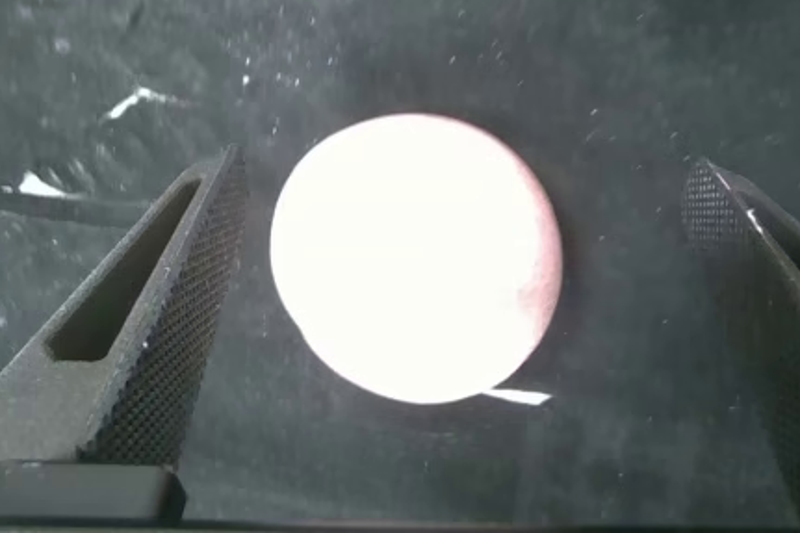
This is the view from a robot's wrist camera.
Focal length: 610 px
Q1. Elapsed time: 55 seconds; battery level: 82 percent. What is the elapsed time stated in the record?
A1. The stated elapsed time is 55 seconds.

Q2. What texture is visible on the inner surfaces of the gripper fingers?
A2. A fine, grid-like raised texture

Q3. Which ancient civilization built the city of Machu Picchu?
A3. The Inca civilization

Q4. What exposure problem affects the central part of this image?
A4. Severe overexposure

Q5. Looking at the pink ball at [414, 259], how wide is it? Answer in centimeters.
A5. I'd put it at 6.3 cm.

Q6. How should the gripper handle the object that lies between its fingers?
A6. It should close both fingers slowly around opposite sides and grip gently, in case the object is delicate.

